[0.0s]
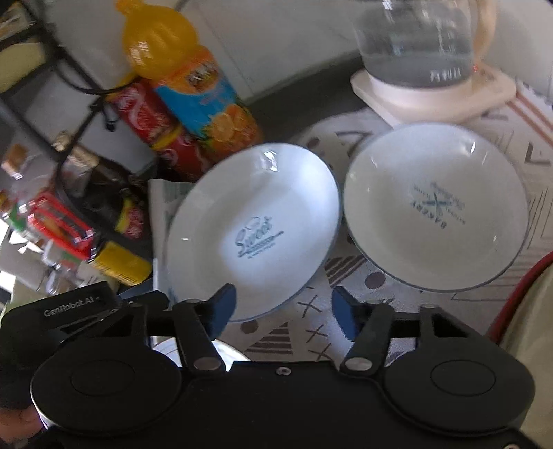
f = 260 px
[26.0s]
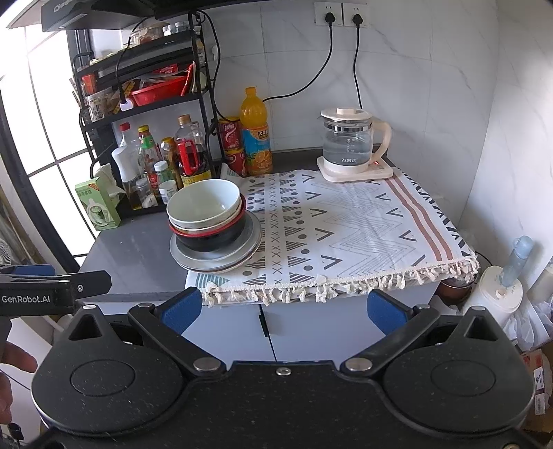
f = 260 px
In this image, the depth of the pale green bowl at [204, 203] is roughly 21 in.
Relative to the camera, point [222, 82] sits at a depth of 27 in.
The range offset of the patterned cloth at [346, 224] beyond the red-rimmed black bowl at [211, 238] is 5 in.
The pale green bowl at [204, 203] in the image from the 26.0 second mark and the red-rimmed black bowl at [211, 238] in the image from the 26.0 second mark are 4 in apart.
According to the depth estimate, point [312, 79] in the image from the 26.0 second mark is 28 in from the camera.
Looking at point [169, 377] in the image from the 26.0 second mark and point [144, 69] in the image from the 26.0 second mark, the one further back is point [144, 69] in the image from the 26.0 second mark.
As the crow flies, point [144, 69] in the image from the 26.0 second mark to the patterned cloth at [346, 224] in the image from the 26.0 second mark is 29 in.
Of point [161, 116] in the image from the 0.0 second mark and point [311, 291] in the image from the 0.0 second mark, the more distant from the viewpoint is point [161, 116] in the image from the 0.0 second mark.
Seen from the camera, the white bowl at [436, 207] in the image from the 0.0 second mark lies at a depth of 8 in.
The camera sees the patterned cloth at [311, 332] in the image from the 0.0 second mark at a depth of 8 in.
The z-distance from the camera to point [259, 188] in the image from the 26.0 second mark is 30 in.
